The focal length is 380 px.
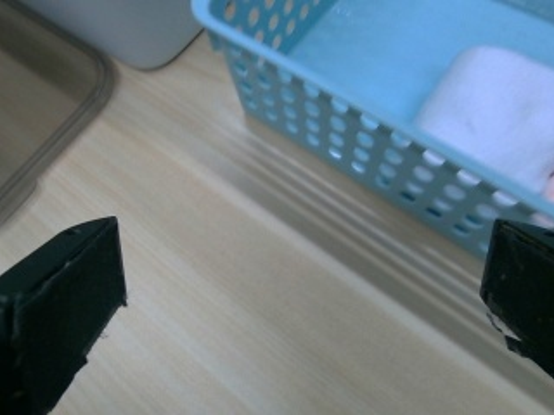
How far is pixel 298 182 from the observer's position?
228mm

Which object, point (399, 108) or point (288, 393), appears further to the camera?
point (399, 108)

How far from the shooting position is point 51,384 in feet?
0.20

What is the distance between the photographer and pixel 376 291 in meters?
0.20

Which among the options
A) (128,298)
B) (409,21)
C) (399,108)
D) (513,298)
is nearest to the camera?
(513,298)

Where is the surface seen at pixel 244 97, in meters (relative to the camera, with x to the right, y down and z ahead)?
(-0.019, -0.065, 0.223)

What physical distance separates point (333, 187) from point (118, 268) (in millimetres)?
163

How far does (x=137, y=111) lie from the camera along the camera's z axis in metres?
0.26

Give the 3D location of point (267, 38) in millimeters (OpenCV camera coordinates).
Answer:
(-6, -102, 226)

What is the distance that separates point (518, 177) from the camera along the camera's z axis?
0.17 m

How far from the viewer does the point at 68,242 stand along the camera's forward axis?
0.234 feet

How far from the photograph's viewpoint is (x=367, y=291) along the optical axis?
204 millimetres

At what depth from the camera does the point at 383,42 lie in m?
0.26

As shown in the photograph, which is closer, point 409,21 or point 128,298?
point 128,298

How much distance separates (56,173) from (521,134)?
0.882ft

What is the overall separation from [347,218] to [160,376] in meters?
0.13

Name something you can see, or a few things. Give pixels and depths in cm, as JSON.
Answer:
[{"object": "white cloth", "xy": [523, 108], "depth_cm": 17.8}]

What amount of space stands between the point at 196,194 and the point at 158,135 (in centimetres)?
5.2
